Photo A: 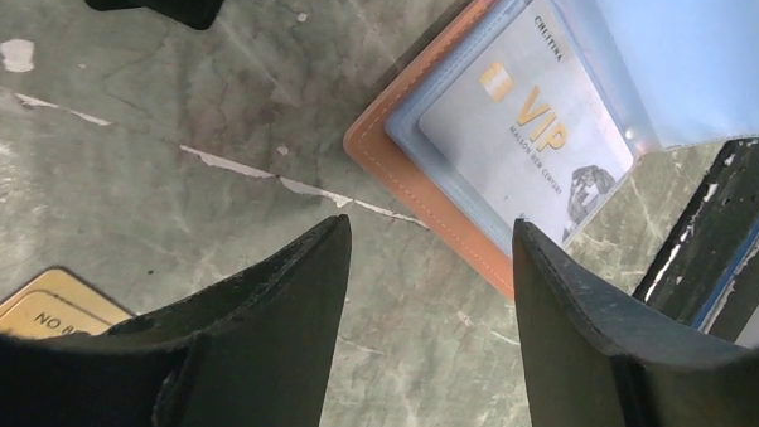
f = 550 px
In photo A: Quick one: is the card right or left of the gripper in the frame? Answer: right
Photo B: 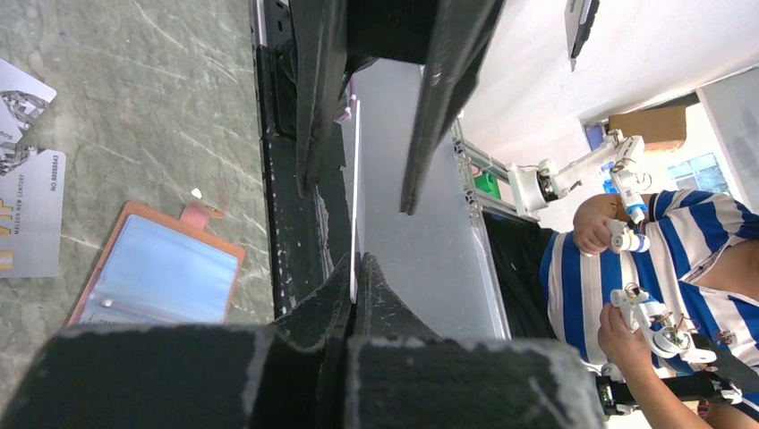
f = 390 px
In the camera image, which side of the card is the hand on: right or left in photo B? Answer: right
